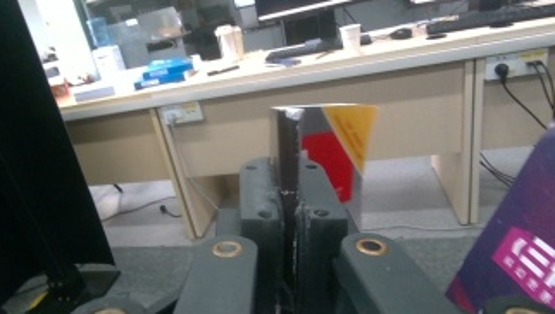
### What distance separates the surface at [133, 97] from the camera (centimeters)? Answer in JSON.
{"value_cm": 149.4}

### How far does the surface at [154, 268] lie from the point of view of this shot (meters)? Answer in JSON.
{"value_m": 1.590}

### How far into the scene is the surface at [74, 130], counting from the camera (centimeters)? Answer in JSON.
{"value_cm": 160.9}

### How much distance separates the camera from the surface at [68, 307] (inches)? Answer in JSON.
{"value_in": 54.4}

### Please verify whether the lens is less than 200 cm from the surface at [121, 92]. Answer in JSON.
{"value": true}

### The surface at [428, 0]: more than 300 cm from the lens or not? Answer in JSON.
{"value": false}

